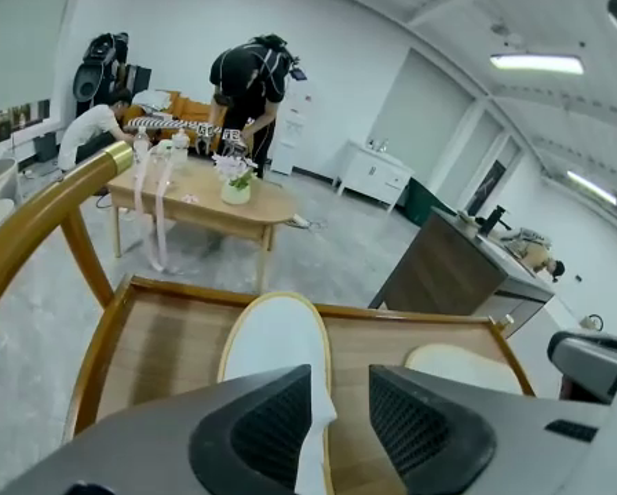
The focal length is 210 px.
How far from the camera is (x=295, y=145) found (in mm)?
2753

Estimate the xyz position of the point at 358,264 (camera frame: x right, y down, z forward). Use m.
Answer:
(0.416, 0.135, 1.686)

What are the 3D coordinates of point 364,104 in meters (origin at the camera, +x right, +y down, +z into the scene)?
(0.751, -2.122, 2.693)

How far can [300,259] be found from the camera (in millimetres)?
1482

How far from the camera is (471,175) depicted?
347.3cm

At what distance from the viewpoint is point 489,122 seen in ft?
9.228

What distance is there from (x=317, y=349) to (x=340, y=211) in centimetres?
240.6

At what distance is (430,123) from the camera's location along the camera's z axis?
2892 mm

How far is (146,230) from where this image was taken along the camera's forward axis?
1217mm

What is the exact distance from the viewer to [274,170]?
2.942 m

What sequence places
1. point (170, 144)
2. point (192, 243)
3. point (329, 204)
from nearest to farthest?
point (170, 144) → point (192, 243) → point (329, 204)

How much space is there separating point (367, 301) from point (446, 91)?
370.3 cm

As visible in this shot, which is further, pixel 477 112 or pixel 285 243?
pixel 477 112

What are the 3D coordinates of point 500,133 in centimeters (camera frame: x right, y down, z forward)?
(372.5, -244.5, 289.4)

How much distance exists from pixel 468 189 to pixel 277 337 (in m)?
4.986

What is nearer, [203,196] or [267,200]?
[203,196]

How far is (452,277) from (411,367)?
0.628 meters

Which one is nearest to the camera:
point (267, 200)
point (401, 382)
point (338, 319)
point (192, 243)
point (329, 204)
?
point (401, 382)

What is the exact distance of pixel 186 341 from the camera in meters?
0.185

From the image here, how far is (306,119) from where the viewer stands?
2.602 meters

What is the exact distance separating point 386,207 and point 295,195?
174.8 cm

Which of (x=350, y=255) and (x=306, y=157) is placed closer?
(x=350, y=255)

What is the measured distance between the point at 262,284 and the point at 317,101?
276.7 cm
